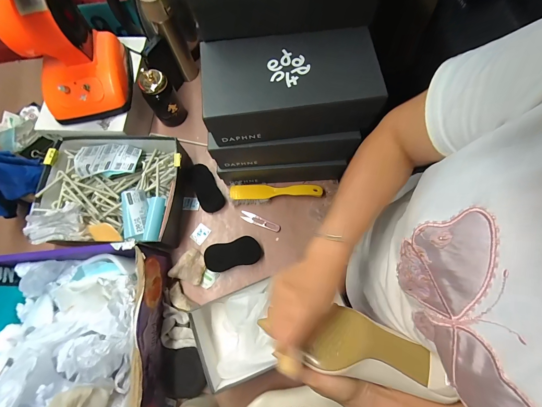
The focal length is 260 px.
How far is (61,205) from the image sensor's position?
619 mm

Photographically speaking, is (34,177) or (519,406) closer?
(519,406)

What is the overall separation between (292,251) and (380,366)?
13.28 inches

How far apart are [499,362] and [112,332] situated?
1.792 ft

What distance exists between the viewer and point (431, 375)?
1.013ft

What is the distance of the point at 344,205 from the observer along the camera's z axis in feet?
1.090

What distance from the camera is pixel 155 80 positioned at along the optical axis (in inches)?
24.40

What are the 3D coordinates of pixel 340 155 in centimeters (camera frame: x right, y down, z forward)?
(15.0, -10.4, 55.5)

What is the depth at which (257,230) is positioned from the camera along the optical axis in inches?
25.34

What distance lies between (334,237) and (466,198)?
144mm

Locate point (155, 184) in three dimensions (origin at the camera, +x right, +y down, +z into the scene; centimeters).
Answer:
(-28.0, -4.7, 62.8)

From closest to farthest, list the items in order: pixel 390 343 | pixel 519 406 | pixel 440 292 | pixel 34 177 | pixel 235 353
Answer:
pixel 519 406 → pixel 440 292 → pixel 390 343 → pixel 235 353 → pixel 34 177

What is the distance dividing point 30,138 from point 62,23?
315 mm

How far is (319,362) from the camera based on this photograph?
0.303 m

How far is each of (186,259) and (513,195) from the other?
1.878 feet

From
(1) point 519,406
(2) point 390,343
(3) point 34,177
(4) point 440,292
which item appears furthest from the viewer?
(3) point 34,177

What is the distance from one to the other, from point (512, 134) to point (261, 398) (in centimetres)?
55.5

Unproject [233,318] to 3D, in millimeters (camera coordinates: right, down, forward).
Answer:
(-76, 232, 520)

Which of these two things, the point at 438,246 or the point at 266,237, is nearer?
the point at 438,246

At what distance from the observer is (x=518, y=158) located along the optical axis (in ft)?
0.605

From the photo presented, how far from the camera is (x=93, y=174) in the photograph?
0.604 metres

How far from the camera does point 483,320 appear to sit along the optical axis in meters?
0.210
